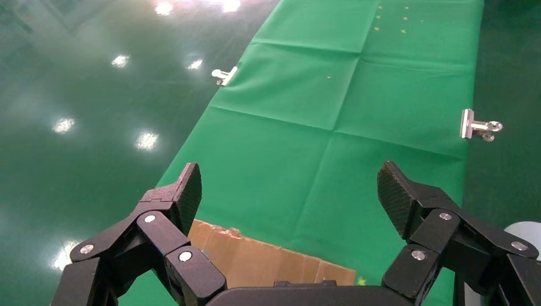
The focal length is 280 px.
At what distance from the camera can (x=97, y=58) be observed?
851 millimetres

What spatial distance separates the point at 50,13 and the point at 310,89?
1.048 m

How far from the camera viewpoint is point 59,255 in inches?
20.84

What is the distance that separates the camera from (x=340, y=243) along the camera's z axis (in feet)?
1.619

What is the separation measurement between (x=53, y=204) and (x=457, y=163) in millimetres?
845

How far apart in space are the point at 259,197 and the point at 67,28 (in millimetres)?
959

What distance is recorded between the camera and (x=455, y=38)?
747 mm

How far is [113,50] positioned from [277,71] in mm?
541

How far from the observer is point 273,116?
664 millimetres

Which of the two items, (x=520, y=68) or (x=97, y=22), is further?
(x=97, y=22)

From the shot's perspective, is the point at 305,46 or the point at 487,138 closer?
the point at 487,138

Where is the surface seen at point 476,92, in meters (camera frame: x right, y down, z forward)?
(0.488, -0.152, 0.654)

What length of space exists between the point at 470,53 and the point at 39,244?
108.7 centimetres

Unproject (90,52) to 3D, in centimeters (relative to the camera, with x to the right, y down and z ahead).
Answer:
(-57.1, -32.9, 87.1)

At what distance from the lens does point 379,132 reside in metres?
0.611

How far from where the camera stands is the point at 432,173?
545 millimetres

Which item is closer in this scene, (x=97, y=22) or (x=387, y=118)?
(x=387, y=118)

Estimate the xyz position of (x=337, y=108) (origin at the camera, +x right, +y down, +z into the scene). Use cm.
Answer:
(15.9, -11.5, 66.1)

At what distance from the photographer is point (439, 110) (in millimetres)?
626

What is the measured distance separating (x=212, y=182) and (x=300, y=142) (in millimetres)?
207

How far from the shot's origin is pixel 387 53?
745 millimetres
